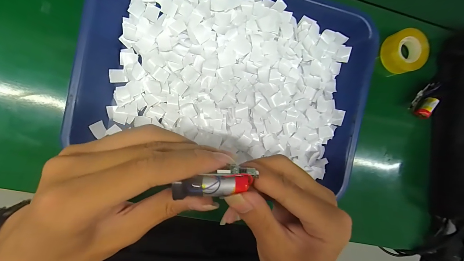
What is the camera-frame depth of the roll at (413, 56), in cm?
27.1
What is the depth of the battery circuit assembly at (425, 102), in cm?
28.2
